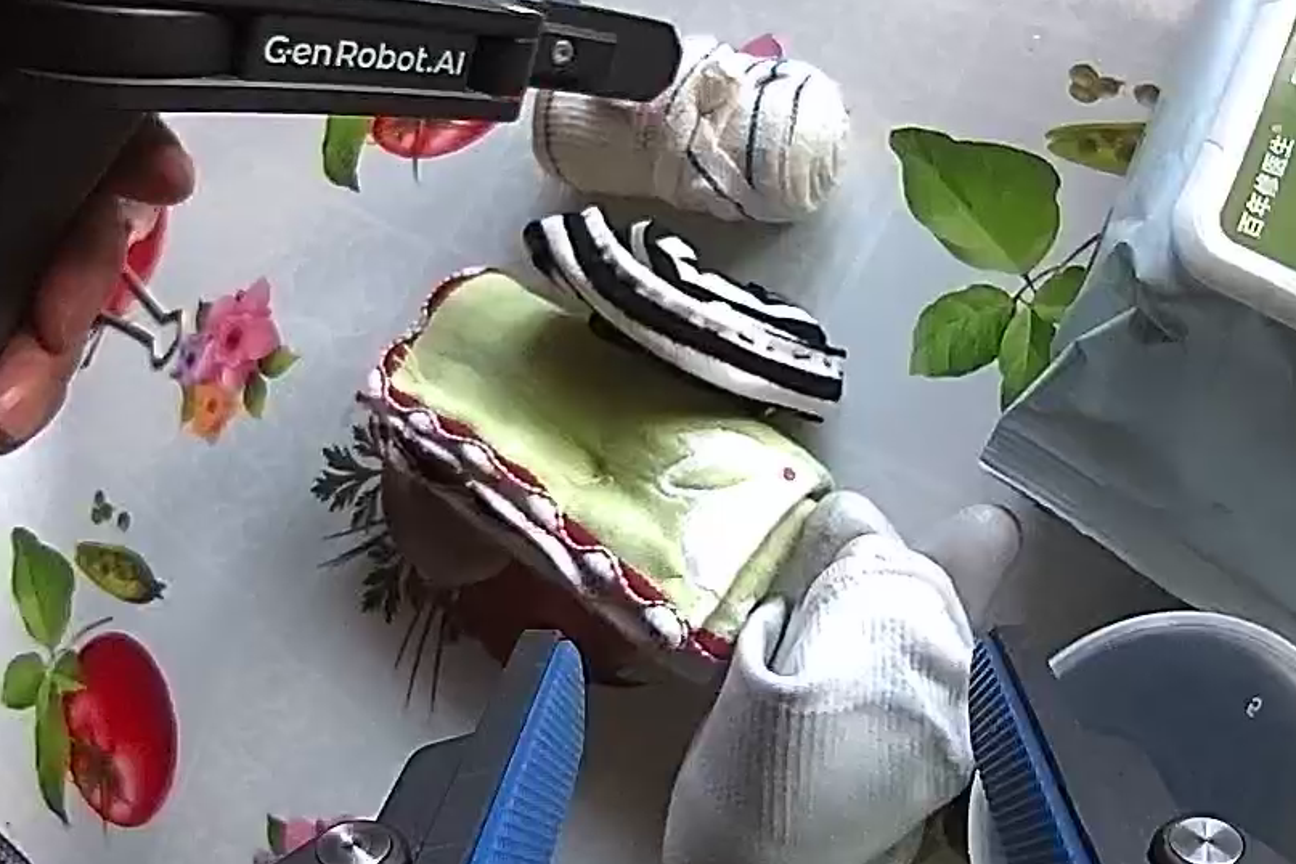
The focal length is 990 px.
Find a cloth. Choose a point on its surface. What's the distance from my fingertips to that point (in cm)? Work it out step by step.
Where the fingertips would meet: pixel (776, 670), depth ~ 12.9 cm
Cloth: pixel (641, 288), depth ~ 20.6 cm
Forward = object depth - fingertip depth = 20.6 - 12.9 = 7.7 cm
Right of the fingertips ~ -2.8 cm
Down from the fingertips ~ -6.0 cm
Straight-line distance = sqrt(forward**2 + right**2 + down**2) = sqrt(7.7**2 + (-2.8)**2 + (-6.0)**2) = 10.2 cm
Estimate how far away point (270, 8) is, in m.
0.11
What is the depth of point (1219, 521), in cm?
18.1
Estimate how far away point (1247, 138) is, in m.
0.17
